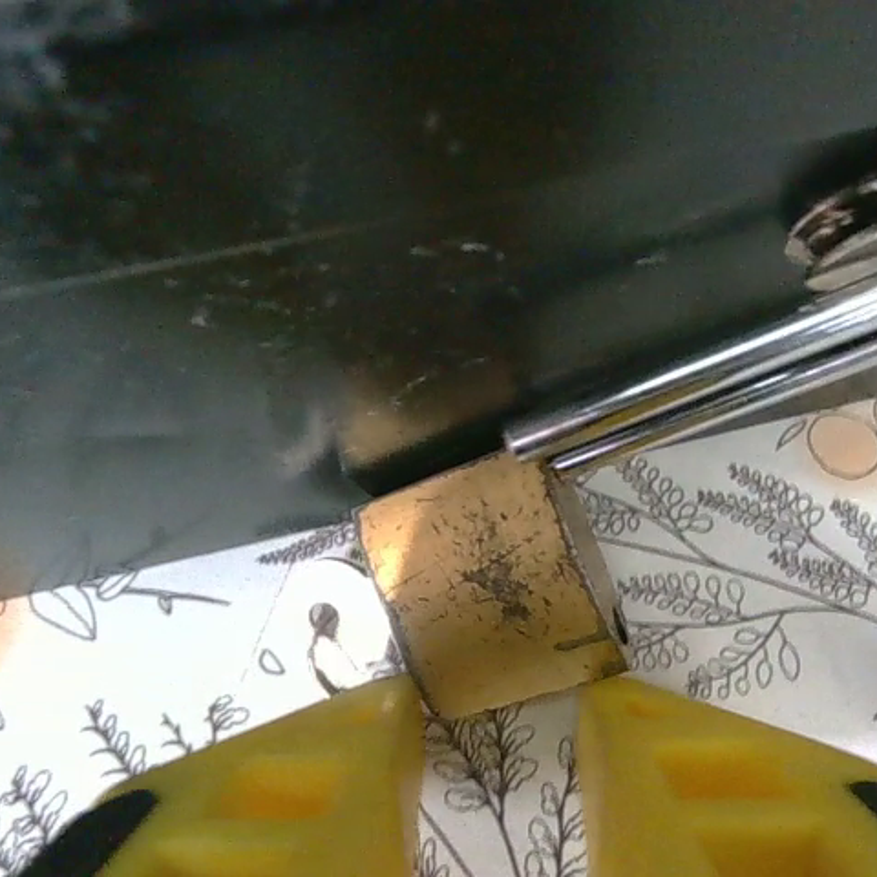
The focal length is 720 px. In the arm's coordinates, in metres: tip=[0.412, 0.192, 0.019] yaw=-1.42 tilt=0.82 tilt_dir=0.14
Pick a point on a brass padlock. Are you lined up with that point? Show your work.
Brass padlock: pixel (486, 585)
Going straight down, the gripper lands at: (498, 709)
Error right in the image ≈ -0.001 m
Error up in the image ≈ 0.013 m
Image right, in the arm's axes = (cos(yaw), sin(yaw)) = (cos(-1.42), sin(-1.42)) = (0.150, -0.989)
Image up, in the arm's axes = (-sin(yaw), cos(yaw)) = (0.989, 0.150)
Move = error right × image right + error up × image up = -0.001 × (0.150, -0.989) + 0.013 × (0.989, 0.150) = (0.013, 0.003) m
New position = tip + move = (0.412, 0.192) + (0.013, 0.003) = (0.425, 0.195) m
Distance to move = √(0.013² + 0.003²) = 0.013 m
Lined up (within 0.02 m)? 0.013 < 0.02, so yes
